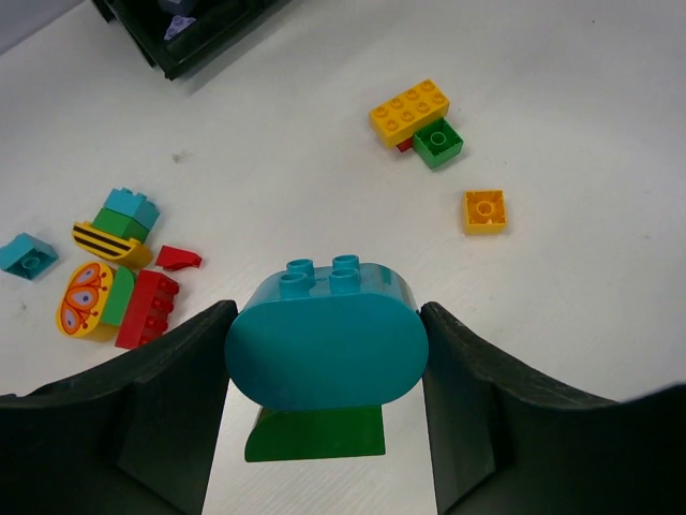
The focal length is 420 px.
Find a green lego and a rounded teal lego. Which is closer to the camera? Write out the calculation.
Green lego: at (436, 142), depth ≈ 37.4 cm
Rounded teal lego: at (327, 337), depth ≈ 12.3 cm
Compare the depths: 12.3 < 37.4
Closer: rounded teal lego
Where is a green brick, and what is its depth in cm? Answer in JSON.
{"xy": [113, 222], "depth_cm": 35.2}
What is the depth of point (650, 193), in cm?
35.4
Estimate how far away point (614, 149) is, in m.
0.369
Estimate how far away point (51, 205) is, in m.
0.399
